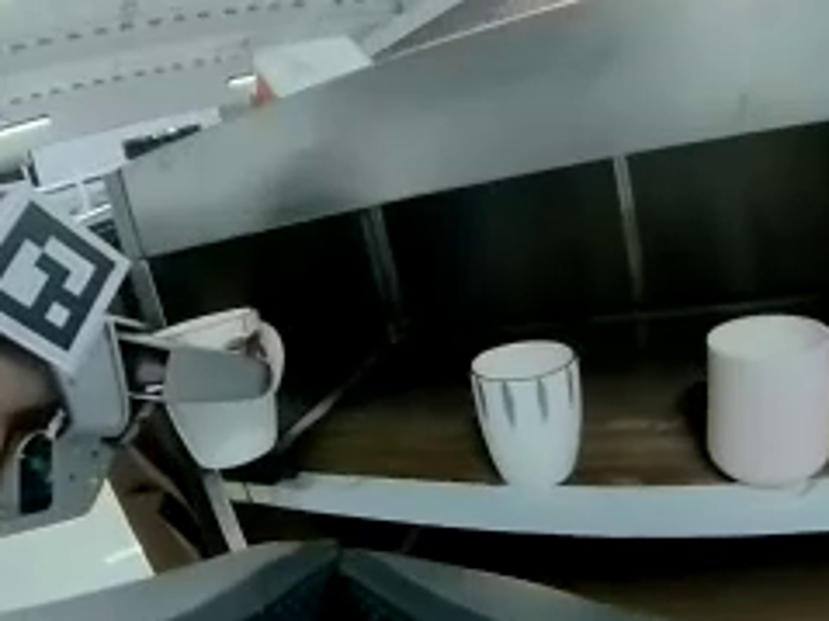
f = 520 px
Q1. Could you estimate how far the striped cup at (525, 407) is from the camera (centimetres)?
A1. 34 cm

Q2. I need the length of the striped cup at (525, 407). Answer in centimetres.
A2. 11 cm

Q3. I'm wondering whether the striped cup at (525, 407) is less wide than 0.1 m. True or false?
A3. true

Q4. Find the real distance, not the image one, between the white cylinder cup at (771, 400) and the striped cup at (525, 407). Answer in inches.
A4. 6 in

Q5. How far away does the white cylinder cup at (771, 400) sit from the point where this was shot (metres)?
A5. 0.27 m

